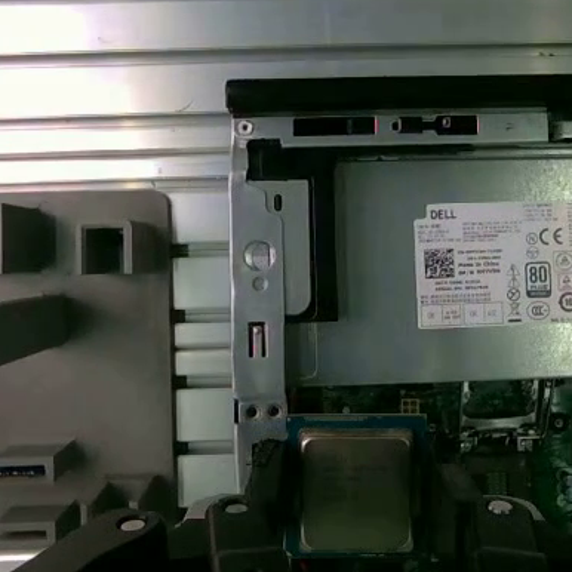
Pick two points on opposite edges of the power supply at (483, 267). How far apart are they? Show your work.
Real size: about 7.8 cm
Edges: (479, 152), (487, 378)
Apparent size = sqrt((487 - 479)^2 + (378 - 152)^2) = 226 px
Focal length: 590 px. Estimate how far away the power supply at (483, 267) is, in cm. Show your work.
Depth = focal length * real size / apparent size = 590 * 7.8 / 226 = 20.4 cm
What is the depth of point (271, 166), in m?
0.189
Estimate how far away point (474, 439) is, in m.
0.335
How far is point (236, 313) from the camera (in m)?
0.186
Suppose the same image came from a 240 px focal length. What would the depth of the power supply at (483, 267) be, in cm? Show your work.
Depth = focal length * real size / apparent size = 240 * 7.8 / 226 = 8.3 cm
